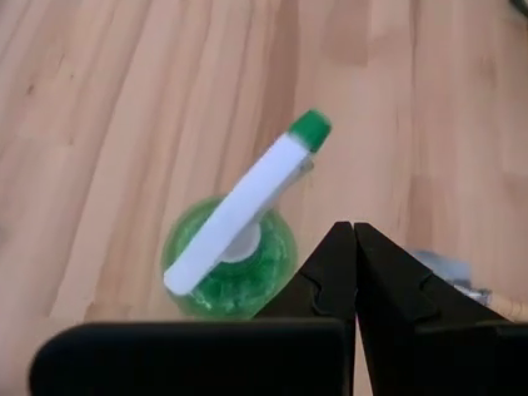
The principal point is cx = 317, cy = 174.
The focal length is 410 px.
where's the bottle relative to the fingertips? xyz in cm, axes x right, y down, z forward Answer: (-5.6, 1.8, 5.6)
